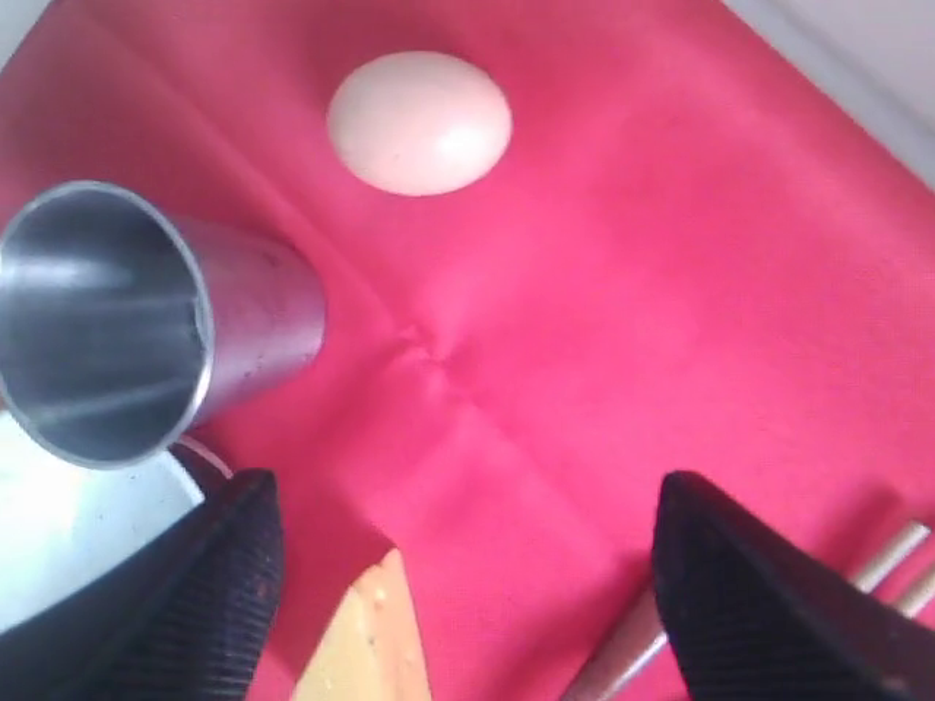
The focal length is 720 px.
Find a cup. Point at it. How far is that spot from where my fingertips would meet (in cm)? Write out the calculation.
Where the fingertips would meet: at (474, 523), depth ~ 12.0 cm
Cup: at (148, 317), depth ~ 26.0 cm
Forward = object depth - fingertip depth = 26.0 - 12.0 = 14.0 cm
Right of the fingertips ~ -11.5 cm
Down from the fingertips ~ -3.5 cm
Distance = sqrt(forward**2 + right**2 + down**2) = sqrt(14.0**2 + (-11.5)**2 + (-3.5)**2) = 18.5 cm
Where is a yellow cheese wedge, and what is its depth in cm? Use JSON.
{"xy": [368, 657], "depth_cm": 22.9}
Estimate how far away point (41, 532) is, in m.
0.289
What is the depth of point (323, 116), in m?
0.251
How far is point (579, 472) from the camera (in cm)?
23.6
